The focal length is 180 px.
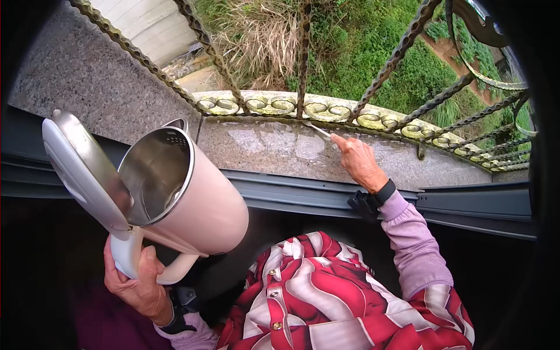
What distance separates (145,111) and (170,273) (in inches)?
10.59

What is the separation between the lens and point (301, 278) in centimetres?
24.0

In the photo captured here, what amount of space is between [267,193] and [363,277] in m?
0.251

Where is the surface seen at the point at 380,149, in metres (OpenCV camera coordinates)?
(0.289, -0.079, 0.399)

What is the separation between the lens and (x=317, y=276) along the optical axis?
0.229 metres

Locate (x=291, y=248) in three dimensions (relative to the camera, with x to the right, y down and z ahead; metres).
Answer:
(0.044, 0.147, 0.361)

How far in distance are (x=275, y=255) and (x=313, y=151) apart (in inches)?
10.01

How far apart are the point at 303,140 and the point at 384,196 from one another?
0.758 ft

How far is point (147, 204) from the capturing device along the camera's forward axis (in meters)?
0.220

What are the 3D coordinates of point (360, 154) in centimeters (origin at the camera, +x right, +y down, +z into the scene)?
(16.7, -4.7, 30.2)

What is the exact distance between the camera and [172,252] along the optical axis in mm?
261

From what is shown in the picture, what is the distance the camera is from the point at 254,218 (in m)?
1.348

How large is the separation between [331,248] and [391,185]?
0.595 feet

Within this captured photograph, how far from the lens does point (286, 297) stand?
204mm

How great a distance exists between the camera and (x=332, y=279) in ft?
0.690

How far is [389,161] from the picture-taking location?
0.394m

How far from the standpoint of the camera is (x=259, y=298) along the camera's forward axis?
22.1 cm
